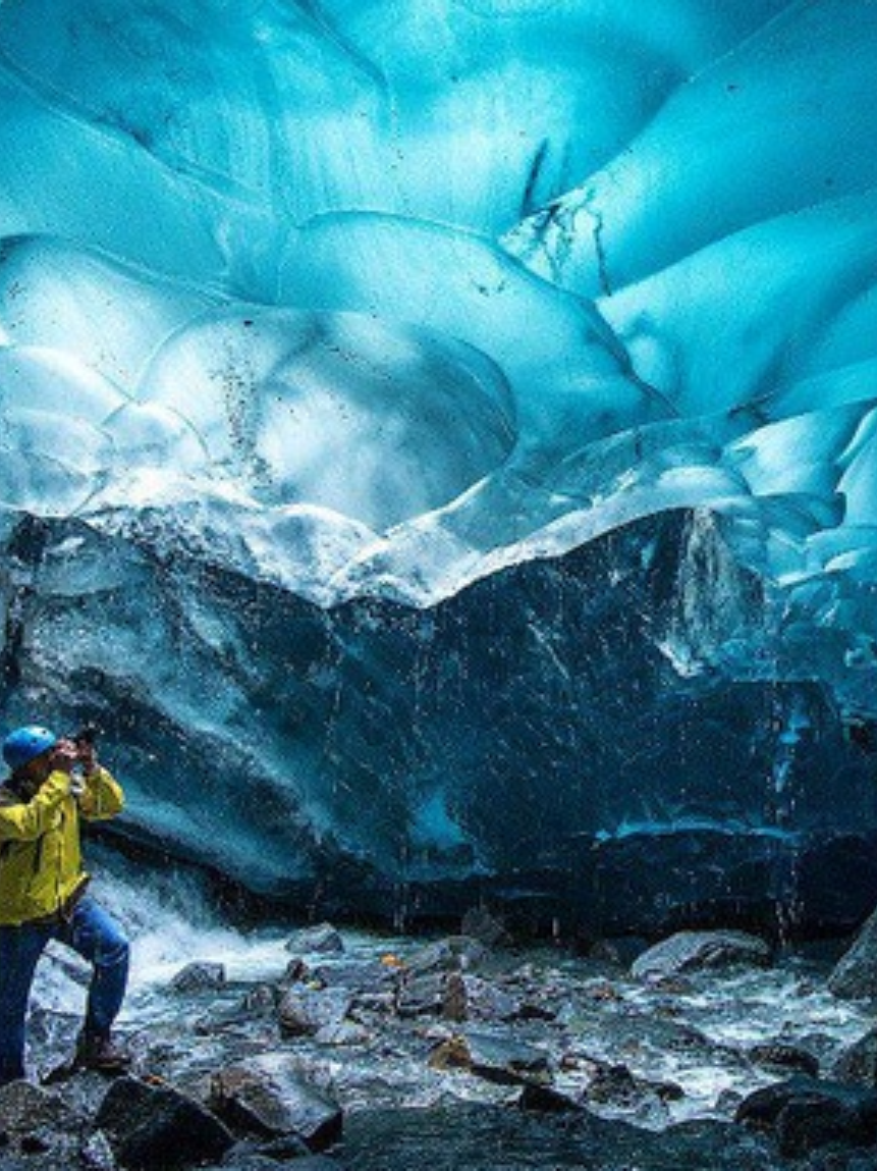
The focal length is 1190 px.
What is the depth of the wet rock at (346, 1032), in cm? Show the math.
Endpoints: (314, 1036), (371, 1035)
Actual size ≈ 33.2 cm
Size in pixels = √((371 - 314)² + (1036 - 1035)²) = 57 px
Depth = focal length · actual size / size in pixels = 1190 · 33.2 / 57 = 693.1 cm
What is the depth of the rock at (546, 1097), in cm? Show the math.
Endpoints: (516, 1100), (584, 1109)
Actual size ≈ 30.2 cm
Size in pixels = √((584 - 516)² + (1109 - 1100)²) = 69 px
Depth = focal length · actual size / size in pixels = 1190 · 30.2 / 69 = 520.8 cm
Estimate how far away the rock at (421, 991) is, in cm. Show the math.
Endpoints: (392, 994), (451, 994)
Actual size ≈ 38.3 cm
Size in pixels = 451 - 392 = 59 px
Depth = focal length · actual size / size in pixels = 1190 · 38.3 / 59 = 772.5 cm
